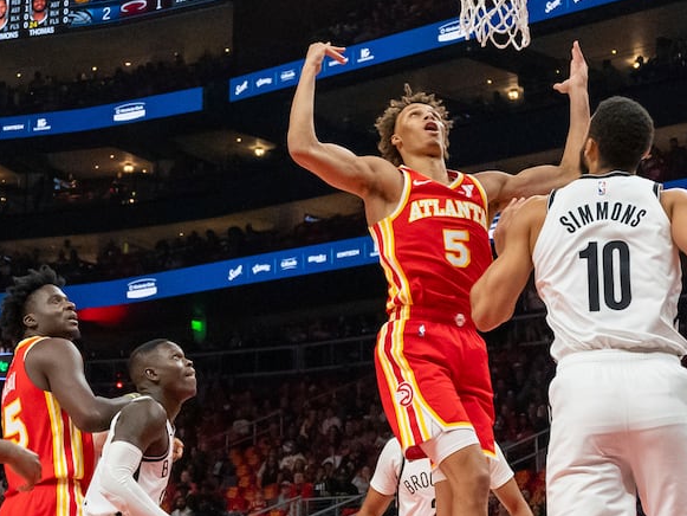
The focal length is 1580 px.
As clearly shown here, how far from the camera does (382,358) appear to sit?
6064 millimetres

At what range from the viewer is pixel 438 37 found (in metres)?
25.2

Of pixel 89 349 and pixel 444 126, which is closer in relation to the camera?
pixel 444 126

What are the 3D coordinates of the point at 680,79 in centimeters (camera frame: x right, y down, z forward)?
(486, -256, 2263)

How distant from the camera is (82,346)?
105 feet

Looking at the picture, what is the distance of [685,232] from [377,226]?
187 centimetres

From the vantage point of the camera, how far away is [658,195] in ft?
15.2

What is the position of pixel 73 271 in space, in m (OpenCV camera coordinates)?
(-5.14, 0.27, 30.50)

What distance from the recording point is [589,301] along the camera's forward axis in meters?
4.50

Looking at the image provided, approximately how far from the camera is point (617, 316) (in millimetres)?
4445

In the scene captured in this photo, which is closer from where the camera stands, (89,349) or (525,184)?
(525,184)

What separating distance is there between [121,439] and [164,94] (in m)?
24.4

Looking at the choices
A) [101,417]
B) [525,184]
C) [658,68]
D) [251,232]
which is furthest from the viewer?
[251,232]

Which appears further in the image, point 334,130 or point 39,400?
point 334,130

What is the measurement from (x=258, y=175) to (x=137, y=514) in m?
22.6

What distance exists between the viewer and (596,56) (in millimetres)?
27322

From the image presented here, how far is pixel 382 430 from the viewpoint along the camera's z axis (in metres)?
24.3

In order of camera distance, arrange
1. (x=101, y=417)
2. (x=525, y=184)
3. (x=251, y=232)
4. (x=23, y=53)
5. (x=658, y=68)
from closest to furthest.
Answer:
(x=101, y=417), (x=525, y=184), (x=658, y=68), (x=251, y=232), (x=23, y=53)

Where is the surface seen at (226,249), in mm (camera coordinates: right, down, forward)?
(-2045, -146, 27905)

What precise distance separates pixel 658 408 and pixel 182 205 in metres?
25.1

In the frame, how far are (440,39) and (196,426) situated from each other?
8234 millimetres

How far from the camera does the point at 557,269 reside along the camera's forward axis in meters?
4.57

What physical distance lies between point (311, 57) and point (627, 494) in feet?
7.93
